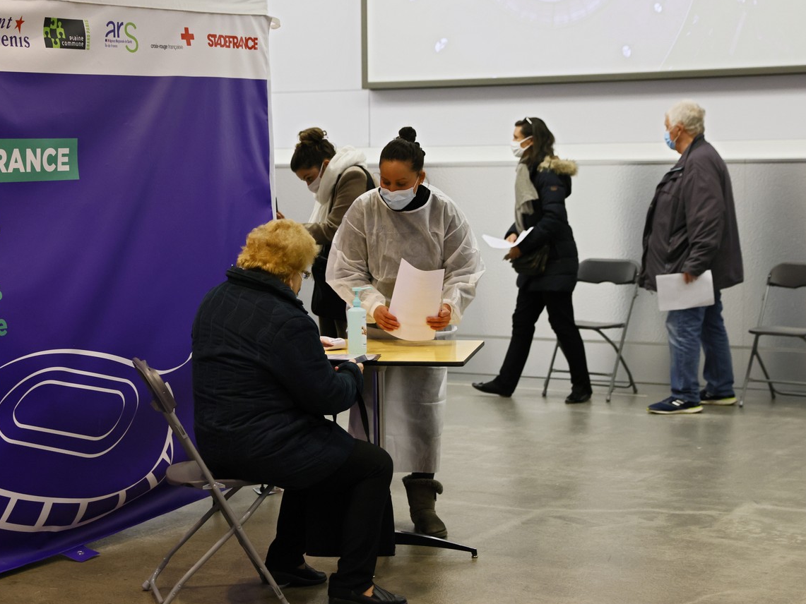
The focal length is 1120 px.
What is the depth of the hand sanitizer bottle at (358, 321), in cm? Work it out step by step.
Opposite edges: (358, 287), (355, 357)
Actual span ≈ 25.0 cm
Span in the image = √((358 − 355)² + (357 − 287)²) = 70 px
Depth = focal length × actual span / span in the image = 1120 × 25.0 / 70 = 400.0 cm
